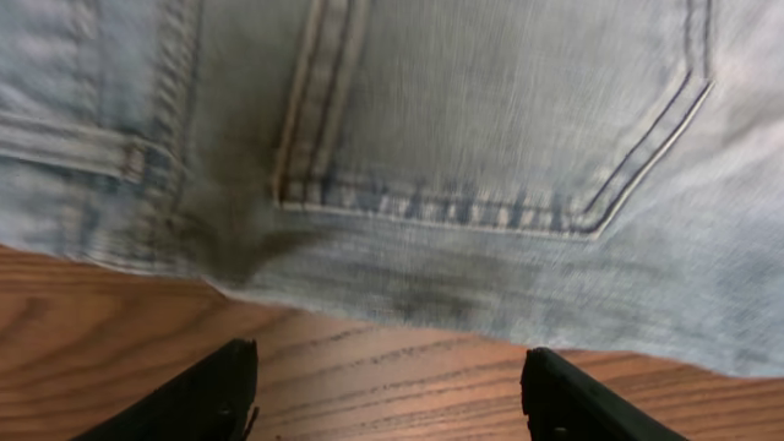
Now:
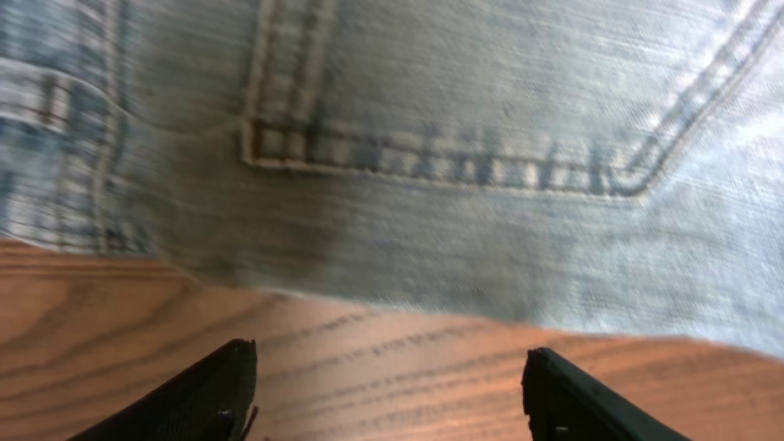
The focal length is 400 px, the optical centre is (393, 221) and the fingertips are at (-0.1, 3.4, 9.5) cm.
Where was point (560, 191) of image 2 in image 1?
[527, 230]
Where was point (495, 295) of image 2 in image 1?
[472, 314]
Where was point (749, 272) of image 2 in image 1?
[687, 299]
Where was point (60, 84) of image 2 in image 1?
[137, 147]
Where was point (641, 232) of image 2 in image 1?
[596, 264]
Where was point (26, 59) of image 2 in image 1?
[114, 127]
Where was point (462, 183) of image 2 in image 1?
[446, 222]
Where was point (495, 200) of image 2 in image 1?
[474, 236]
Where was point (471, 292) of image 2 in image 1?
[451, 311]
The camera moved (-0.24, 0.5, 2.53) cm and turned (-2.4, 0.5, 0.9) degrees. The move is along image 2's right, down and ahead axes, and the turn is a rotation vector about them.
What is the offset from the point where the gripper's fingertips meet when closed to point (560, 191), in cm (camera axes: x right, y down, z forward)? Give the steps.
Same point in image 1: (527, 230)
Lens distortion: small
Without the rotation = (527, 230) rotated by (2.4, -0.5, -0.9) degrees = (523, 211)
Parallax in x = 523 − 560 = -37 px
Pixels from centre = 523 − 393 = 130 px
Depth = (focal length × move right − pixels from centre × move ahead) ÷ parallax = (400 × (-0.24) − 130 × 2.53) ÷ (-37) = (-96 − 328.9) ÷ (-37) = -424.9 ÷ (-37) = 11.5 cm
Right of the camera = (x − centre x) × depth ÷ focal length = (560 − 393) × 11.5 ÷ 400 = 4.8 cm
Down from the camera = (y − centre y) × depth ÷ focal length = (191 − 221) × 11.5 ÷ 400 = -0.9 cm
Offset = (right, down, depth) − fingertips = (4.8, -0.9, 11.5) − (-0.1, 3.4, 9.5) = (4.9, -4.3, 2.0) cm
If I closed now, would that point be between the fingertips? no
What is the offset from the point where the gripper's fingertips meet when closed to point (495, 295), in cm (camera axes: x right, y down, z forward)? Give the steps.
Same point in image 1: (472, 314)
Lens distortion: small
Without the rotation = (472, 314) rotated by (2.4, -0.5, -0.9) degrees = (469, 295)
Parallax in x = 469 − 495 = -26 px
Pixels from centre = 469 − 393 = 76 px
Depth = (focal length × move right − pixels from centre × move ahead) ÷ parallax = (400 × (-0.24) − 76 × 2.53) ÷ (-26) = (-96 − 192.28) ÷ (-26) = -288.28 ÷ (-26) = 11.1 cm
Right of the camera = (x − centre x) × depth ÷ focal length = (495 − 393) × 11.1 ÷ 400 = 2.8 cm
Down from the camera = (y − centre y) × depth ÷ focal length = (295 − 221) × 11.1 ÷ 400 = 2.1 cm
Offset = (right, down, depth) − fingertips = (2.8, 2.1, 11.1) − (-0.1, 3.4, 9.5) = (2.9, -1.3, 1.6) cm
If I closed now, would that point be between the fingertips? no
